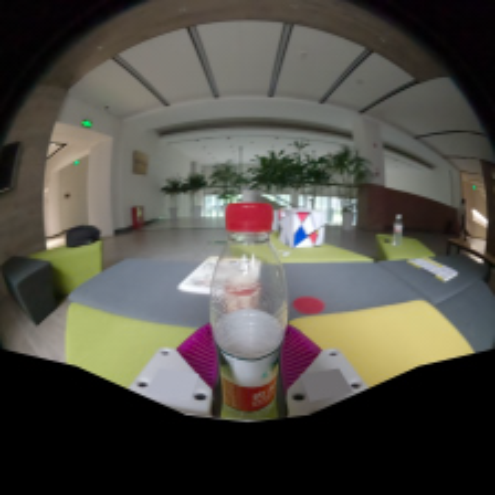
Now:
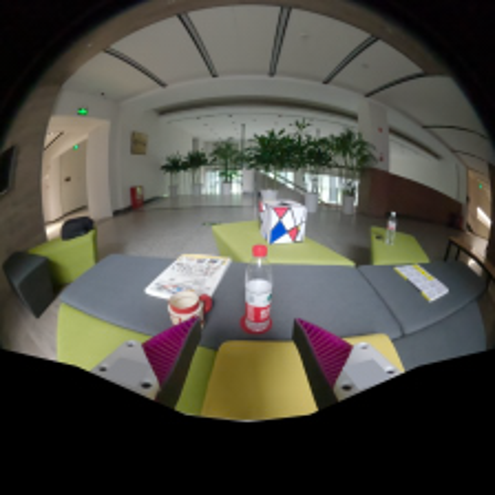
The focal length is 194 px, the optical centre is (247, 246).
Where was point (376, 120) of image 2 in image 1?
[371, 136]
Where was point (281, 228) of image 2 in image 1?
[302, 233]
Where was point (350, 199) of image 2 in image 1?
[349, 216]
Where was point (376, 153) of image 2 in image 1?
[372, 168]
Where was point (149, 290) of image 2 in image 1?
[183, 286]
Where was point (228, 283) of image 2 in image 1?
[267, 278]
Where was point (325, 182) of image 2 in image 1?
[322, 202]
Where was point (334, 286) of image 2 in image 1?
[364, 275]
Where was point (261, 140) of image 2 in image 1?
[263, 160]
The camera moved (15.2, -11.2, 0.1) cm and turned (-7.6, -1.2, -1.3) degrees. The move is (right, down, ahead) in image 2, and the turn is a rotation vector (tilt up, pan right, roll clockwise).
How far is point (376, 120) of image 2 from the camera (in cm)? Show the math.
Match in image 1: (371, 136)
Lens distortion: too large to triangulate
Estimated depth ≈ 303.0 cm
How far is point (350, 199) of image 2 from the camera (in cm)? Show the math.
Match in image 1: (349, 216)
Lens distortion: too large to triangulate
Estimated depth ≈ 384.0 cm
